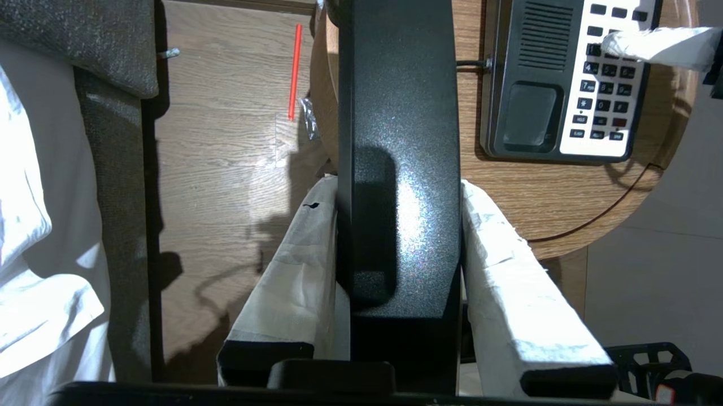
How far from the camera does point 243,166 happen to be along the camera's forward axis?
85.3 centimetres

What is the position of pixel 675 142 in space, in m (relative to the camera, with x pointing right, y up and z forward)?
(0.330, 0.068, 0.383)

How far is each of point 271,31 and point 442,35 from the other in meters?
0.846

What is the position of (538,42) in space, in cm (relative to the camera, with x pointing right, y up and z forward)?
(14.5, 13.7, 30.2)

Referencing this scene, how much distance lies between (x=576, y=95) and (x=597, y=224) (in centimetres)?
14.8

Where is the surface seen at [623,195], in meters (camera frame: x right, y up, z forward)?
(0.279, 0.012, 0.389)

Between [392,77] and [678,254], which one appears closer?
[392,77]

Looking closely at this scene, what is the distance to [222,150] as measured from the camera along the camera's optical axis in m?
0.839

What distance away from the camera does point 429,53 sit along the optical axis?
104mm

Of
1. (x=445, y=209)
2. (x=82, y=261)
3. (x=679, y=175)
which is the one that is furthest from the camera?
(x=679, y=175)

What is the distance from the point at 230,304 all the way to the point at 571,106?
80.9 cm

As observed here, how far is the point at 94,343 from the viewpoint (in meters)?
0.474

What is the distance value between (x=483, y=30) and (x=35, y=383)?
1.880ft

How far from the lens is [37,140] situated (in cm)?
39.1

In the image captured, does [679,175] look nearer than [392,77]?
No

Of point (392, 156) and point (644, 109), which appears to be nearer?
point (392, 156)

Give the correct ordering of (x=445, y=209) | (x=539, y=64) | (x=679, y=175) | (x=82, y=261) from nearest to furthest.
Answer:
1. (x=445, y=209)
2. (x=539, y=64)
3. (x=82, y=261)
4. (x=679, y=175)

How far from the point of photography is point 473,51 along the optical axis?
0.336 metres

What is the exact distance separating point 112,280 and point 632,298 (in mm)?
1147

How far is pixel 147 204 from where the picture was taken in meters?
0.801

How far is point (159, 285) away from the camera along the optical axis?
822 millimetres

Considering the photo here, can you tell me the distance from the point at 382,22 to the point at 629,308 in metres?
1.122

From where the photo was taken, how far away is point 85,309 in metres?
0.353
